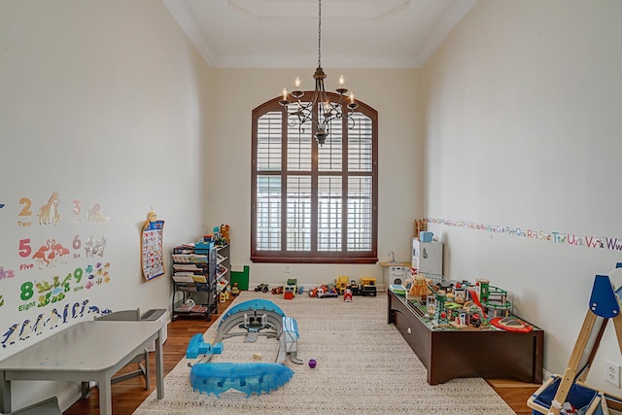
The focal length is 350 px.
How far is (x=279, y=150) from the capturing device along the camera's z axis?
532cm

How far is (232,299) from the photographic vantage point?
184 inches

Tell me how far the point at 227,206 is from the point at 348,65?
279 cm

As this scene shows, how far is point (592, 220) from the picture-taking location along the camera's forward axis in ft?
6.72

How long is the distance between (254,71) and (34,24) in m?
3.61

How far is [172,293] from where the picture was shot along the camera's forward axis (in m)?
3.86

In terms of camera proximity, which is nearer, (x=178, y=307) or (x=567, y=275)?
(x=567, y=275)

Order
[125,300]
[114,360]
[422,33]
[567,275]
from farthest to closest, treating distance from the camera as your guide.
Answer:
[422,33], [125,300], [567,275], [114,360]

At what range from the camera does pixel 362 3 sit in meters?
3.95

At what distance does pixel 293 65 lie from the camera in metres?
5.22

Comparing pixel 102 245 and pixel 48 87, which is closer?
pixel 48 87

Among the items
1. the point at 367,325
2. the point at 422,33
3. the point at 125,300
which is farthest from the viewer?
the point at 422,33

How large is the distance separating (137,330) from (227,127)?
369 centimetres

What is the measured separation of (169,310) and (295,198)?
7.84ft

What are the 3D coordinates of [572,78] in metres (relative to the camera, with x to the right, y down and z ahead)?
(1.66, -0.82, 2.20)

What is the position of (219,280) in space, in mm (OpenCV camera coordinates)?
(-1209, 959, 4582)

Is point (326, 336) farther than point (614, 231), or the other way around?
point (326, 336)

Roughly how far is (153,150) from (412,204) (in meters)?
3.66

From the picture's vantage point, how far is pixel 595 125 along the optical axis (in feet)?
6.68

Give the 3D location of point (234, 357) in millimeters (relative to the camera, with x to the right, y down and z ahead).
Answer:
(-627, 1230, 2861)

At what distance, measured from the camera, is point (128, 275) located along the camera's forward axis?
291 cm

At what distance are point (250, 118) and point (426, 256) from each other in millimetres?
3204

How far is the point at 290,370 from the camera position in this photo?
2.48 metres
